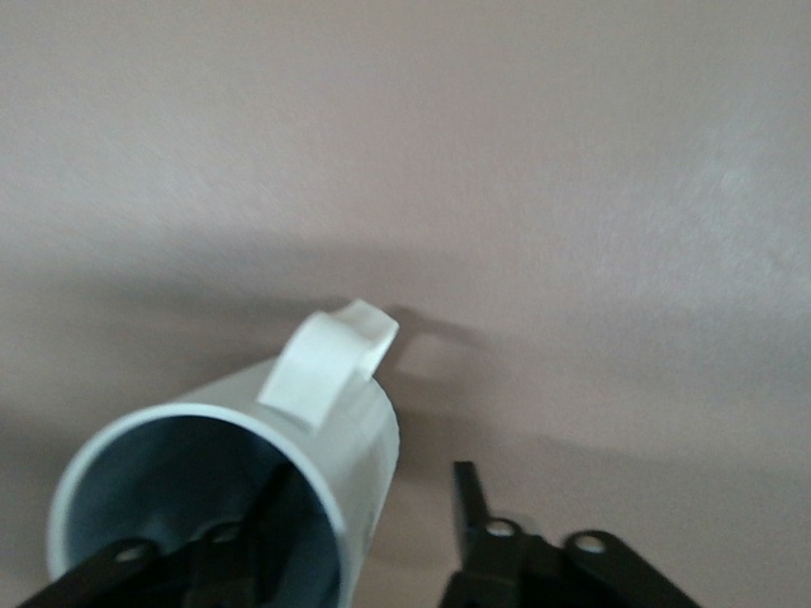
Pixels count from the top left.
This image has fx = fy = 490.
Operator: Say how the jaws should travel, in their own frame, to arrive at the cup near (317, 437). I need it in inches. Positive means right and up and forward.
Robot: -0.6, 1.1, -1.1
